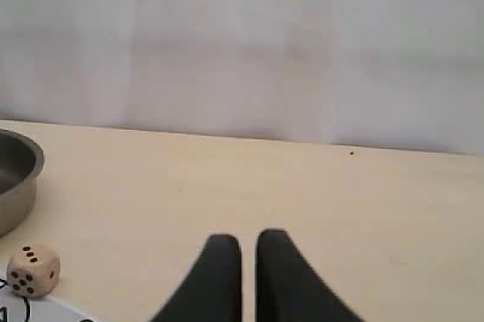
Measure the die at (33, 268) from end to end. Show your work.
True size ≈ 3.7 cm
Endpoints: (33, 245), (33, 297)
Size in the image = 297 - 245 = 52 px
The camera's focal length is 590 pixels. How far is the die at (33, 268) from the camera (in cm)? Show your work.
Distance from the camera = focal length × true size / size in the image = 590 × 3.7 / 52 = 42.0 cm
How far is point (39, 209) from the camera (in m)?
0.55
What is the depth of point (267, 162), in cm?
66.8
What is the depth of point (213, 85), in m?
0.71
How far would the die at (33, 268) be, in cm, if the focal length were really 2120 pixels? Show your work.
Distance from the camera = focal length × true size / size in the image = 2120 × 3.7 / 52 = 150.8 cm
